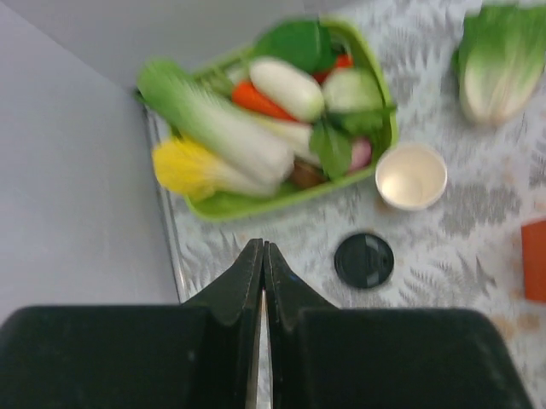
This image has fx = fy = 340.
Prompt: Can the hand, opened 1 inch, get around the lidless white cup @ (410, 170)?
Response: no

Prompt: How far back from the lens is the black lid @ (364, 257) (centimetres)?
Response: Roughly 53.4 centimetres.

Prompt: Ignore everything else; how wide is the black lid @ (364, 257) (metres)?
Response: The black lid @ (364, 257): about 0.090 metres.

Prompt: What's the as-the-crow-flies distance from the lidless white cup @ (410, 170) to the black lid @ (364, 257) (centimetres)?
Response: Straight line: 15.3 centimetres.

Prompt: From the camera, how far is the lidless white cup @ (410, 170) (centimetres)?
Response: Roughly 47.6 centimetres.

